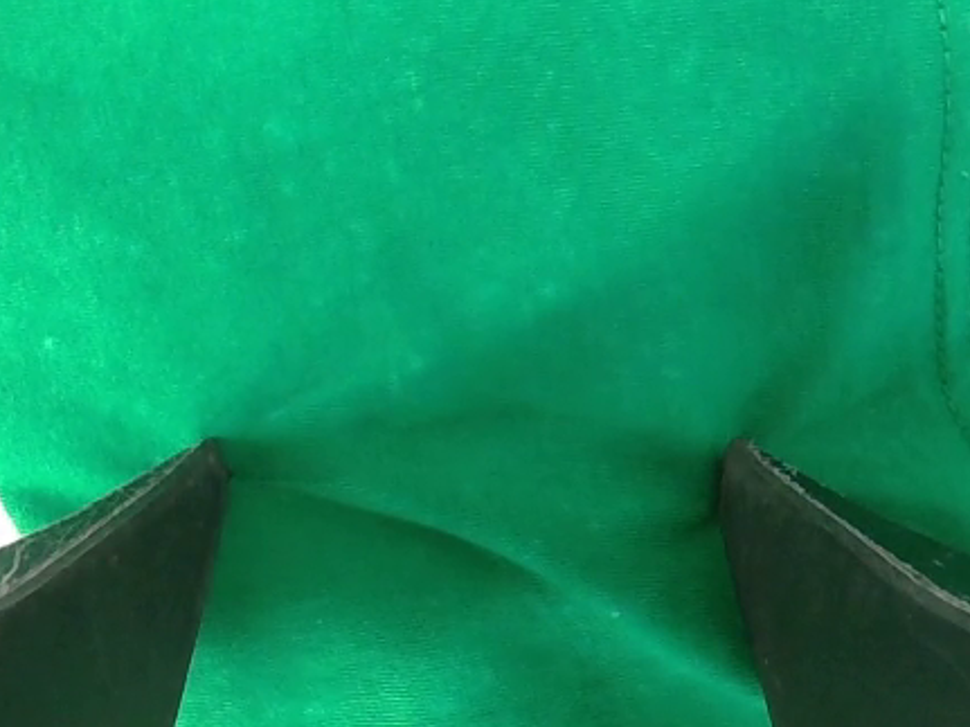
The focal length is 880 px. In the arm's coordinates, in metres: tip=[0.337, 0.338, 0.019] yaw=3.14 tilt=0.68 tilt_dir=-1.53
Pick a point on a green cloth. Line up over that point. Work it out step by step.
Green cloth: pixel (480, 163)
Spot straight below the gripper: (468, 473)
Gap right in the picture ~ 0.002 m
Gap up in the picture ~ 0.051 m
Picture right, in the arm's axes = (cos(yaw), sin(yaw)) = (cos(3.14), sin(3.14)) = (-1.000, 0.002)
Picture up, in the arm's axes = (-sin(yaw), cos(yaw)) = (-0.002, -1.000)
Move = gap right * picture right + gap up * picture up = 0.002 * (-1.000, 0.002) + 0.051 * (-0.002, -1.000) = (-0.002, -0.051) m
Goal = tip + move = (0.337, 0.338) + (-0.002, -0.051) = (0.335, 0.287) m
Distance to move = sqrt((-0.002)**2 + (-0.051)**2) = 0.051 m
Lined up before the move (within 0.02 m)? 0.051 >= 0.02, so no
